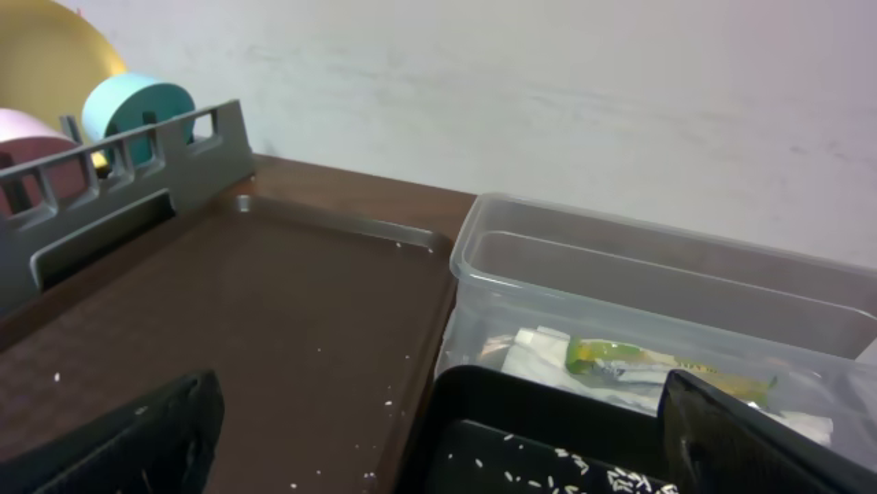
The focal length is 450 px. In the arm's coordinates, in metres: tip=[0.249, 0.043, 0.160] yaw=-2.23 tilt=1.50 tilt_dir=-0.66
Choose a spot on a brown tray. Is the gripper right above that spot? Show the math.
Brown tray: at (284, 294)
Going straight down, the gripper lands: below the picture
Gap right in the picture ~ -0.123 m
Gap up in the picture ~ 0.252 m
Picture right, in the arm's axes = (cos(yaw), sin(yaw)) = (cos(-2.23), sin(-2.23)) = (-0.612, -0.790)
Picture up, in the arm's axes = (-sin(yaw), cos(yaw)) = (0.790, -0.612)
Move = gap right * picture right + gap up * picture up = -0.123 * (-0.612, -0.790) + 0.252 * (0.790, -0.612) = (0.274, -0.057) m
New position = tip + move = (0.249, 0.043) + (0.274, -0.057) = (0.523, -0.014) m
Distance to move = sqrt(0.274**2 + (-0.057)**2) = 0.280 m
Lined up (within 0.02 m)? 0.280 >= 0.02, so no
